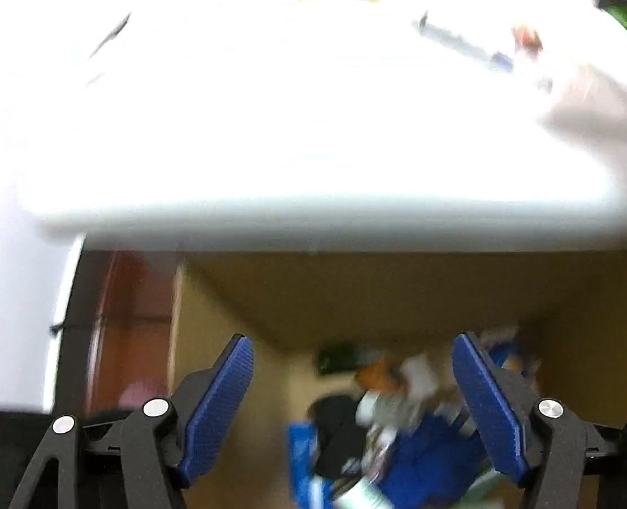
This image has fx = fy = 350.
distance from camera to the spot at pixel [345, 275]?
Answer: 248 mm.
Tell which is farther away: the spot at pixel [144, 351] or the spot at pixel [355, 294].
Answer: The spot at pixel [144, 351].
Looking at this photo, what's the depth of the spot at pixel [489, 28]?
Answer: 200 mm.
Please report the distance between the lens and the spot at pixel [617, 213].
Answer: 136 mm.
depth check: the spot at pixel [551, 60] vs the spot at pixel [548, 277], which is farther
Answer: The spot at pixel [548, 277].
Between the spot at pixel [489, 28] and the spot at pixel [355, 294], how far is it?
Answer: 245 mm.
